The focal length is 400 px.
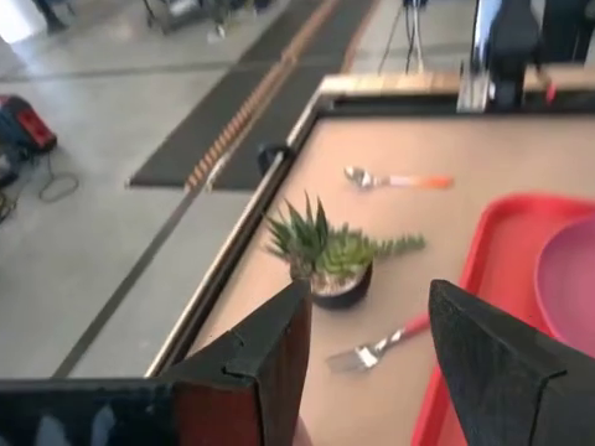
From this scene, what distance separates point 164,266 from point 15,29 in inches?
199.47

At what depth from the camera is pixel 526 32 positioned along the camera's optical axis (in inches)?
23.23

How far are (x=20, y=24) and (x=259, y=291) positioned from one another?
6.293 metres

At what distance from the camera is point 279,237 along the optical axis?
1.643 ft

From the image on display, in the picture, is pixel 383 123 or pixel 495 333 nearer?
pixel 495 333

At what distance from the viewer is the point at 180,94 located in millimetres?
3319

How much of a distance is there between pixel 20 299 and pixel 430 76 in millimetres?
2238

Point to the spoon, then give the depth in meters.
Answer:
(393,180), 0.661 meters

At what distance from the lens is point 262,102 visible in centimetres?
288.1

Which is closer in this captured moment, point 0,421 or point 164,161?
point 0,421

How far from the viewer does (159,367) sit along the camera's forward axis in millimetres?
516

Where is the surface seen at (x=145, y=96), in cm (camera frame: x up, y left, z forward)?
(105.6, 125.1, 345.9)

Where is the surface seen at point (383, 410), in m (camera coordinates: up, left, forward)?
(-0.205, -0.094, 0.428)

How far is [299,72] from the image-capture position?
3.068 m

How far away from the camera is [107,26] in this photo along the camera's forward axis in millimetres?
5183

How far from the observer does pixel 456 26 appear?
2981mm

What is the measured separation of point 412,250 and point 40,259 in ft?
7.783
